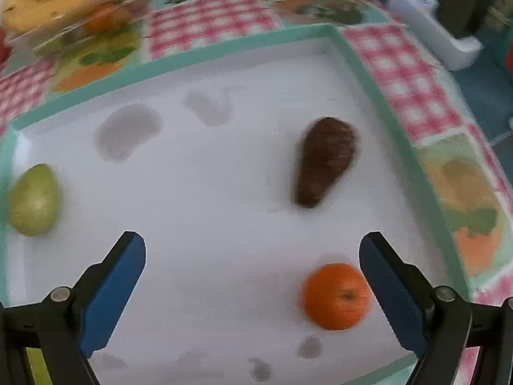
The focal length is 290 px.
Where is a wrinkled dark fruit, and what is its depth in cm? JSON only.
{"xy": [330, 142], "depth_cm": 16.0}
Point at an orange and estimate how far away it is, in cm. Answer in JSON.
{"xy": [335, 293], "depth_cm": 12.0}
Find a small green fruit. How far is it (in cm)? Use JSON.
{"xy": [36, 192], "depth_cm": 15.1}
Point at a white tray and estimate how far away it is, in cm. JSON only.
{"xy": [211, 320], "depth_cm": 14.2}
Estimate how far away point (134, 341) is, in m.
0.14
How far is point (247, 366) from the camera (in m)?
0.13
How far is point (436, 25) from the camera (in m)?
0.22
